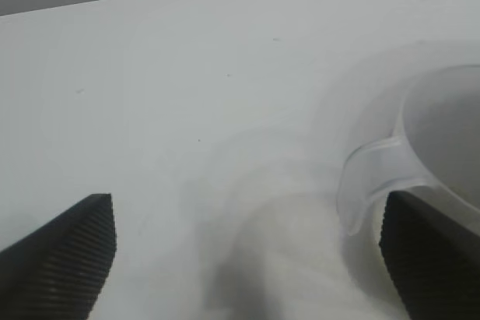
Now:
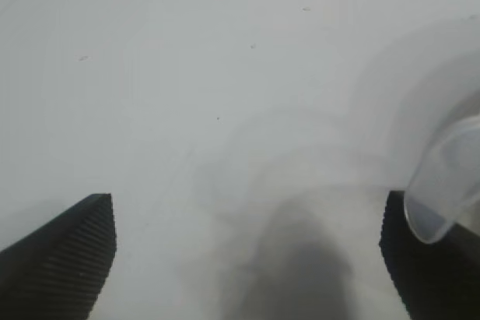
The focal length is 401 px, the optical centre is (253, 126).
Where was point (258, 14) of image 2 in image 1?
[234, 46]
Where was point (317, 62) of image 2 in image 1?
[283, 89]
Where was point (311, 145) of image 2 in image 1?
[276, 161]
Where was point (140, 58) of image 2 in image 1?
[131, 89]
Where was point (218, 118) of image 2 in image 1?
[198, 140]
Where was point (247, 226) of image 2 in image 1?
[221, 230]
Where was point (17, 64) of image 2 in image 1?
[23, 96]
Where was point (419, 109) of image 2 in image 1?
[367, 128]
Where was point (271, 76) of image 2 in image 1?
[243, 102]
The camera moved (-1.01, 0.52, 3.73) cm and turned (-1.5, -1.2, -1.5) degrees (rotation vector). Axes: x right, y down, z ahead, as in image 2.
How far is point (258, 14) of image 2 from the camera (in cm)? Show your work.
In image 1: (234, 46)
Lens distortion: small
Corrected for the turn = (234, 46) rotated by (1.5, 1.2, 1.5) degrees = (245, 35)
Shift in y = 35 - 14 = 21 px
Pixels from centre = 35 - 126 = -91 px
Depth = (focal length * move down - pixels from centre * move ahead) / shift = (401 * 0.52 - (-91) * 3.73) / 21 = (208.52 - (-339.43)) / 21 = 547.95 / 21 = 26.1 cm
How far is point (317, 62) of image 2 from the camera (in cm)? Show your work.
In image 1: (283, 89)
Lens distortion: small
Corrected for the turn = (283, 89) rotated by (1.5, 1.2, 1.5) degrees = (293, 79)
Shift in x = 293 - 317 = -24 px
Pixels from centre = 293 - 253 = 40 px
Depth = (focal length * move right - pixels from centre * move ahead) / shift = (401 * (-1.01) - 40 * 3.73) / (-24) = (-405.01 - 149.2) / (-24) = -554.21 / (-24) = 23.1 cm
